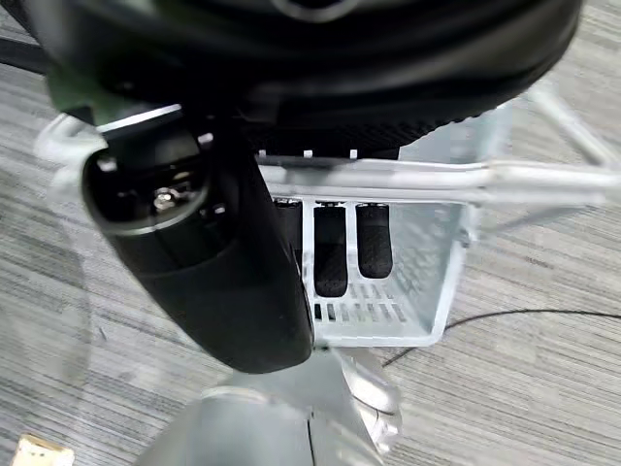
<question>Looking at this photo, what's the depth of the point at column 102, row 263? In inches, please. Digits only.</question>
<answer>27.0</answer>
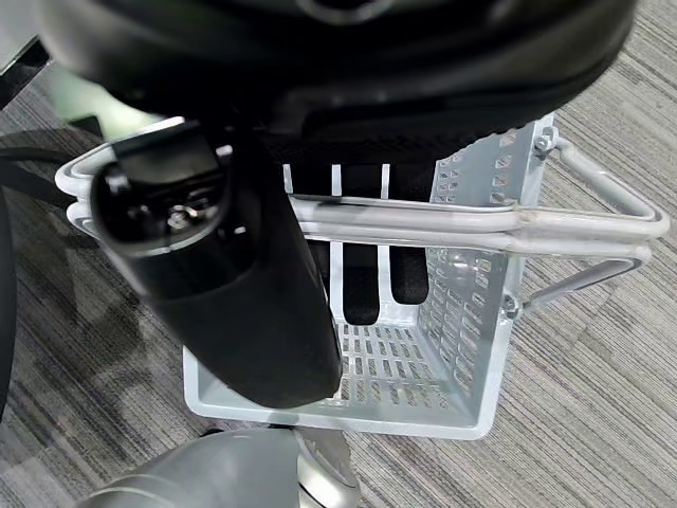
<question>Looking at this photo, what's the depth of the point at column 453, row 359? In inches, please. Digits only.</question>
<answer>12.1</answer>
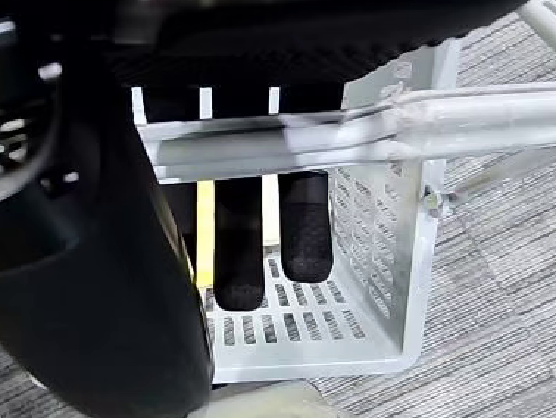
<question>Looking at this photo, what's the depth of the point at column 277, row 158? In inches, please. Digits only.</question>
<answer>4.1</answer>
